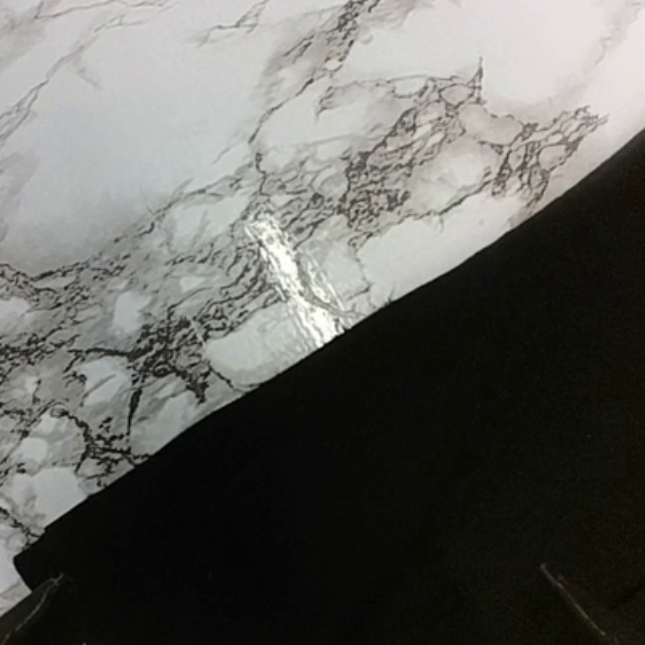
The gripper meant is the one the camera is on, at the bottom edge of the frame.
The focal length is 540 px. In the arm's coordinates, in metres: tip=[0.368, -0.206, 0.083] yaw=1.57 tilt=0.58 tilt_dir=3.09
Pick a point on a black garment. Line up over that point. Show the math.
Black garment: pixel (573, 404)
Where the gripper would land: (298, 535)
Error right in the picture ≈ 0.095 m
Error up in the picture ≈ 0.038 m
Picture right, in the arm's axes = (cos(yaw), sin(yaw)) = (cos(1.57), sin(1.57)) = (0.001, 1.000)
Picture up, in the arm's axes = (-sin(yaw), cos(yaw)) = (-1.000, 0.001)
Move = error right · picture right + error up · picture up = 0.095 · (0.001, 1.000) + 0.038 · (-1.000, 0.001) = (-0.038, 0.095) m
New position = tip + move = (0.368, -0.206) + (-0.038, 0.095) = (0.330, -0.111) m
Length of the move = √((-0.038)² + 0.095²) = 0.102 m
Already lined up (within 0.02 m)? 0.102 ≥ 0.02, so no
